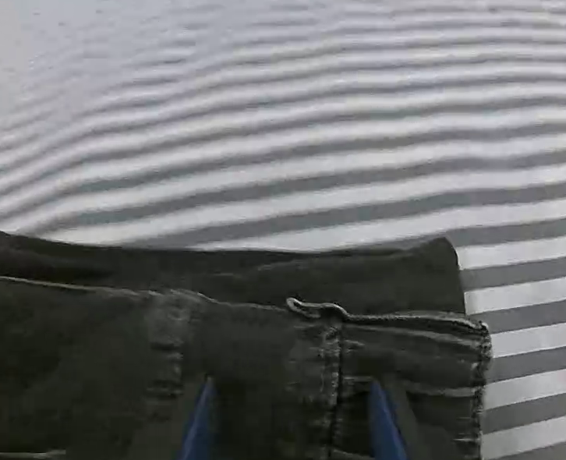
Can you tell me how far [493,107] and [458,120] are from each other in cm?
2.3

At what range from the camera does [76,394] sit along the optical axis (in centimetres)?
15.8

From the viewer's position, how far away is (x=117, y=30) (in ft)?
1.02

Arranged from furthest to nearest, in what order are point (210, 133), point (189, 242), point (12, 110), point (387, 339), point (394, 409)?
point (12, 110)
point (210, 133)
point (189, 242)
point (387, 339)
point (394, 409)

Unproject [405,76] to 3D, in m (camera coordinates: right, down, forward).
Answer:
(0.063, -0.082, 0.237)

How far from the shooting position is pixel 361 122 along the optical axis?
0.732 ft

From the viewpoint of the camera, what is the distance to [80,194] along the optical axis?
0.759 ft

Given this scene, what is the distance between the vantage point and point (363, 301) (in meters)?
0.17

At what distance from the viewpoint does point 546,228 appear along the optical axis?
0.18 m

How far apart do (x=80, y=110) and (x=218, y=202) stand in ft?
0.42

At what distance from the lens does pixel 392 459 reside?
0.305 ft

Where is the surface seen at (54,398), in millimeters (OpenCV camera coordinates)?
(-87, 63, 159)

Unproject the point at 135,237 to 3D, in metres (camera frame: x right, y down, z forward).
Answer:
(-0.067, 0.003, 0.209)

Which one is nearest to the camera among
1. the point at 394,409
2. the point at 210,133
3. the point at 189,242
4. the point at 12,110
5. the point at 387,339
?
the point at 394,409

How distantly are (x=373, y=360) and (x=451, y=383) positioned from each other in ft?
0.08

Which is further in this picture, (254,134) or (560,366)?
(254,134)

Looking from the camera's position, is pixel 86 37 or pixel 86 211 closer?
pixel 86 211

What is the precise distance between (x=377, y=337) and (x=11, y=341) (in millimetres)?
146

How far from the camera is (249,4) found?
0.30 meters

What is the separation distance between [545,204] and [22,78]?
0.35m

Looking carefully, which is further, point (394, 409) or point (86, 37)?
point (86, 37)

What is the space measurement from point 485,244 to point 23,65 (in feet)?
1.12

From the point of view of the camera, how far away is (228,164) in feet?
0.73
